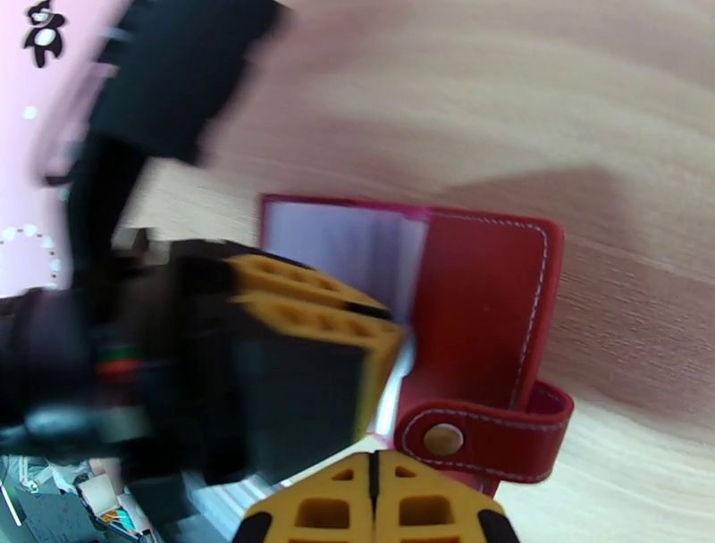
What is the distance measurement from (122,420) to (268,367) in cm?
3.8

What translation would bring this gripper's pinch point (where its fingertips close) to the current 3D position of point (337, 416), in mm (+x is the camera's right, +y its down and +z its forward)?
(-12, -10, 13)

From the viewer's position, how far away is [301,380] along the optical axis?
0.301 ft

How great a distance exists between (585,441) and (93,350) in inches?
6.25

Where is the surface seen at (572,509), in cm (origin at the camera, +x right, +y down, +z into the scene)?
(8.2, 9.4, 11.5)

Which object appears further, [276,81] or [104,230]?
[276,81]

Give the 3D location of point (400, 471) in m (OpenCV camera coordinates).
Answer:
(0.006, 0.044, 0.078)

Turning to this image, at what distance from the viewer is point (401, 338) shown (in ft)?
0.41

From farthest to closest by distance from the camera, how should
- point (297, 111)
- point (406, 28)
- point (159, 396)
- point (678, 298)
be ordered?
point (297, 111), point (406, 28), point (678, 298), point (159, 396)

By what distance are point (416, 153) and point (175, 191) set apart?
20.2cm

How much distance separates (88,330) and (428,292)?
0.11 meters

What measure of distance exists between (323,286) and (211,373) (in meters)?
0.06

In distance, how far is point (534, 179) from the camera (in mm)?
116

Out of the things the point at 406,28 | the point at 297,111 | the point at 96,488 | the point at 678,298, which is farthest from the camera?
the point at 96,488

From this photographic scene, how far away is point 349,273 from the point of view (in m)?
0.16

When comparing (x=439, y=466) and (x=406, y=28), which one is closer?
(x=439, y=466)

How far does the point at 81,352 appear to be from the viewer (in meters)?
0.07

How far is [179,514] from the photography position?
69 mm

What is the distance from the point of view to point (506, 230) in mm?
107

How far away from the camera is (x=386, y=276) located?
14.5 centimetres

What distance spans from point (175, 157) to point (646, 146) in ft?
0.44

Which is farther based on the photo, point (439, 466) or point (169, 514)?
point (439, 466)

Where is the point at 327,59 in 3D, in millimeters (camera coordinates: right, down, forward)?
(-22, -108, 159)

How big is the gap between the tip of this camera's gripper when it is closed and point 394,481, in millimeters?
18

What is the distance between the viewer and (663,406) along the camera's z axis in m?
0.10

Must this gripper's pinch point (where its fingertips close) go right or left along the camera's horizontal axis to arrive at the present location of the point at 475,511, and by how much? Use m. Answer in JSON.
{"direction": "right", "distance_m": 0.018}

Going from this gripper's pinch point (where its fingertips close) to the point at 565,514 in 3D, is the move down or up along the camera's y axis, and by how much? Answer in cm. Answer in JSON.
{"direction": "down", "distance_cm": 4.9}
